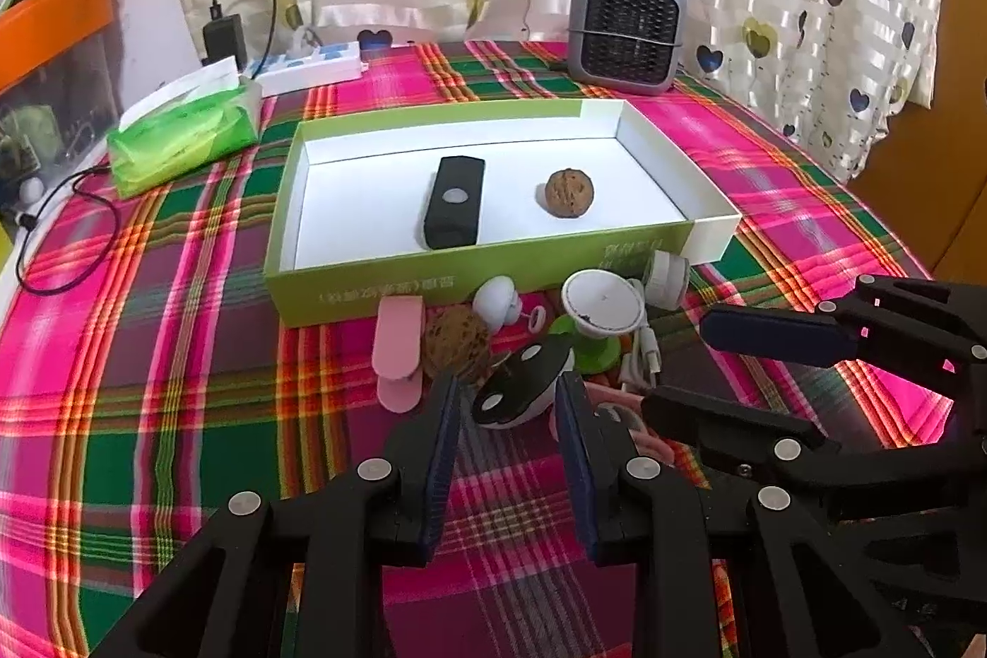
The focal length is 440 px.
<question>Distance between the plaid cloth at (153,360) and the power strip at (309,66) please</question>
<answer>Roughly 0.342 m</answer>
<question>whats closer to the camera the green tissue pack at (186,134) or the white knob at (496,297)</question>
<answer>The white knob</answer>
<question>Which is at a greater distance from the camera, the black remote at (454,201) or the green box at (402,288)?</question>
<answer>The black remote</answer>
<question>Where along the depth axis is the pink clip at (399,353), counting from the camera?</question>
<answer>Roughly 0.155 m</answer>
